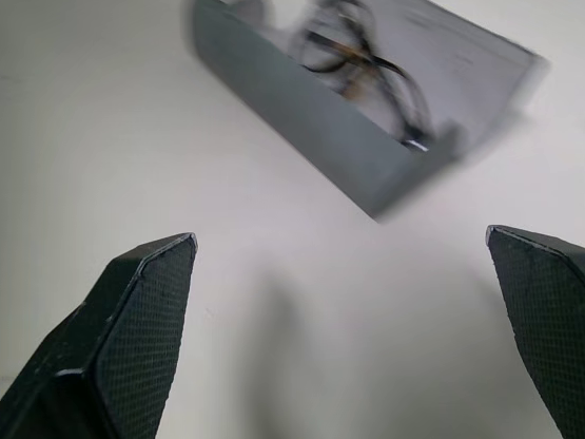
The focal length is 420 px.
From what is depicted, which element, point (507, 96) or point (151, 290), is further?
point (507, 96)

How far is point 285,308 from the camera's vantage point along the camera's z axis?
0.157m

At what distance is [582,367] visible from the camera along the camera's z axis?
0.066 metres

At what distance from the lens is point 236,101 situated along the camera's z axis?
0.785 feet

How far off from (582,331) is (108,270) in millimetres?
79

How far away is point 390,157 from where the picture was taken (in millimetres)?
169

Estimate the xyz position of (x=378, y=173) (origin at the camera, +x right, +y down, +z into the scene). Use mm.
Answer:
(37, -19, 176)

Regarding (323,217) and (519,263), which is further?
(323,217)

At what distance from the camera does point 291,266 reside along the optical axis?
169 mm

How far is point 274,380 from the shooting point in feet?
0.462

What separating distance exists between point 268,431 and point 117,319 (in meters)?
0.088

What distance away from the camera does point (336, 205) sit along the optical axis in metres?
0.192

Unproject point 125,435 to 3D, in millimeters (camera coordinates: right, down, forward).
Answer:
(-25, 33, 63)

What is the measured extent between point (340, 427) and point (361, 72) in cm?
19.6

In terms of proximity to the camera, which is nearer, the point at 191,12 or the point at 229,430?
the point at 229,430

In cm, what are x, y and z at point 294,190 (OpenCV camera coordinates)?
(0.1, -1.4, 19.7)

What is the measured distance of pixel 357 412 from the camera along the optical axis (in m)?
0.135

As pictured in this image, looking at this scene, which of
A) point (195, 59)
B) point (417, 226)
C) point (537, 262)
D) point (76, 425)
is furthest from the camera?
point (195, 59)

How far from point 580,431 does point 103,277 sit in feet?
0.269

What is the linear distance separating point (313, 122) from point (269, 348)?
0.104 metres

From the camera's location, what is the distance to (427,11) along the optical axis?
0.232 m

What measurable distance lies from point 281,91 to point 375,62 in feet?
0.248

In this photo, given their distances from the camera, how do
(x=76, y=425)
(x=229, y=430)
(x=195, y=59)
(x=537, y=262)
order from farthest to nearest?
1. (x=195, y=59)
2. (x=229, y=430)
3. (x=537, y=262)
4. (x=76, y=425)
